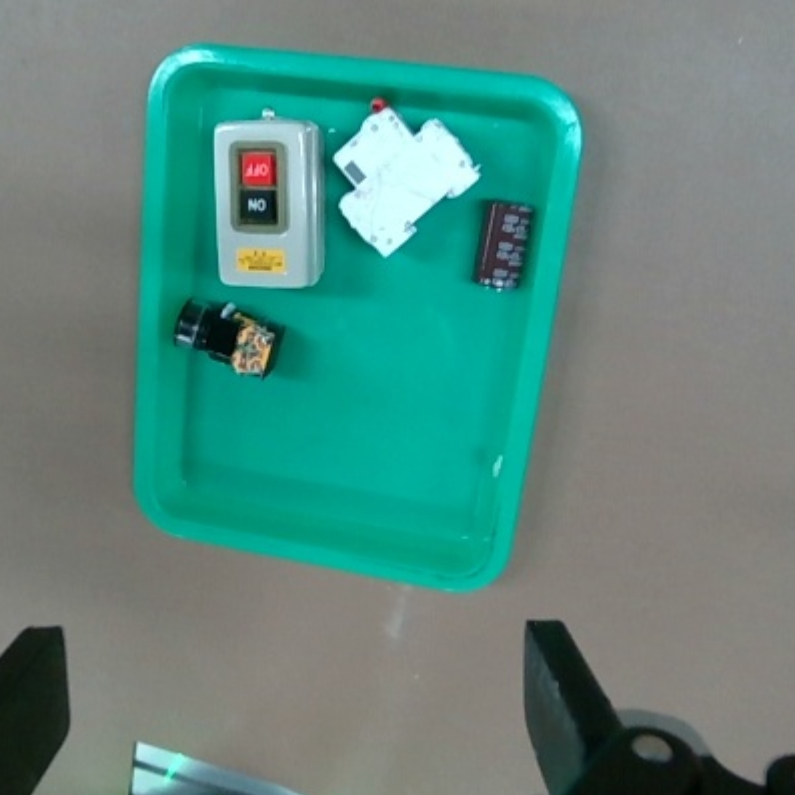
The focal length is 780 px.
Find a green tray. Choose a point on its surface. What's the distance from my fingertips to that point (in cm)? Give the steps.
Where the fingertips would meet: pixel (299, 638), depth ≈ 16.4 cm
Green tray: pixel (375, 457), depth ≈ 54.0 cm
Forward = object depth - fingertip depth = 54.0 - 16.4 = 37.6 cm
Right of the fingertips ≈ 2.9 cm
Down from the fingertips ≈ 1.6 cm
Distance = sqrt(forward^2 + right^2 + down^2) = sqrt(37.6^2 + 2.9^2 + 1.6^2) = 37.7 cm
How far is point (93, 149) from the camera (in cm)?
52.3
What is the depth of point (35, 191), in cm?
53.9
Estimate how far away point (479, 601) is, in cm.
55.6
